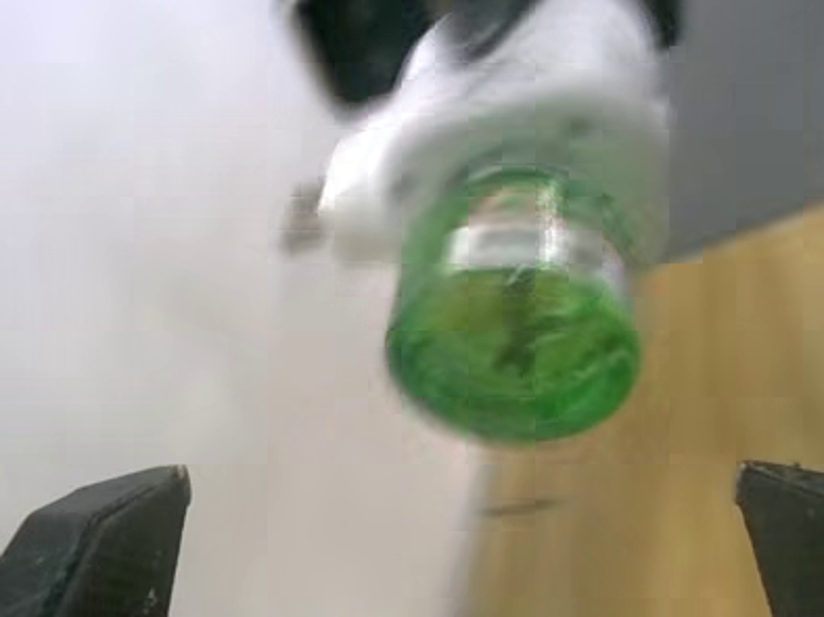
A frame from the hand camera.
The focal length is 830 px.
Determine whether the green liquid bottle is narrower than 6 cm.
Yes.
